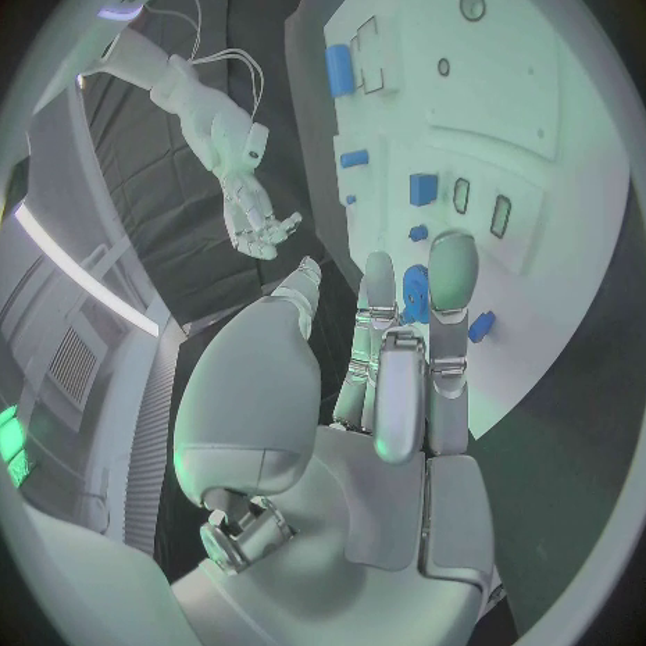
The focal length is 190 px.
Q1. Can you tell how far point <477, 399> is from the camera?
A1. It's 6.3in away.

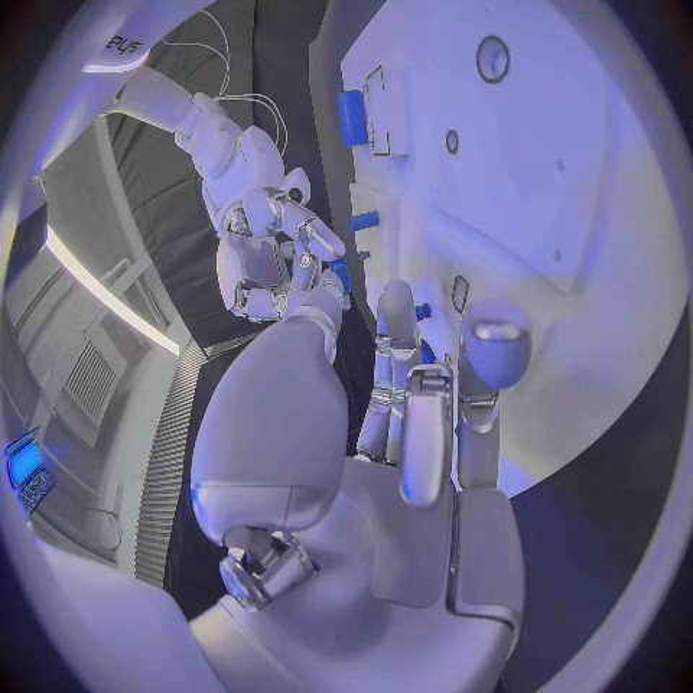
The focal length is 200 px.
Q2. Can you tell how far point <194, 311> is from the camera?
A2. It's 41.8in away.

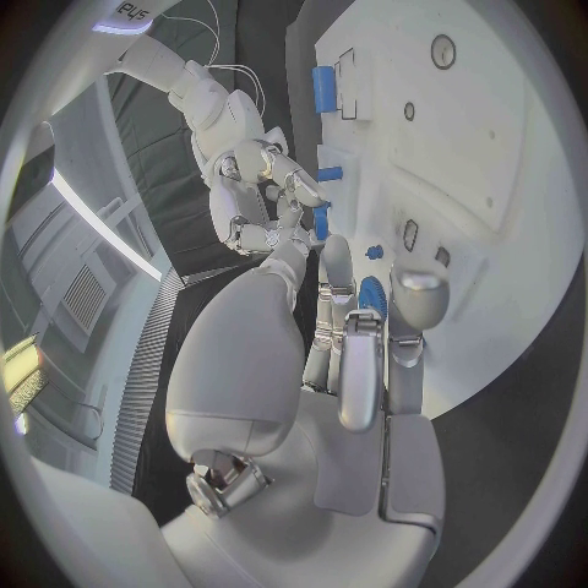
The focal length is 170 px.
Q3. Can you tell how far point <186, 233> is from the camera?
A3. It's 41.9in away.

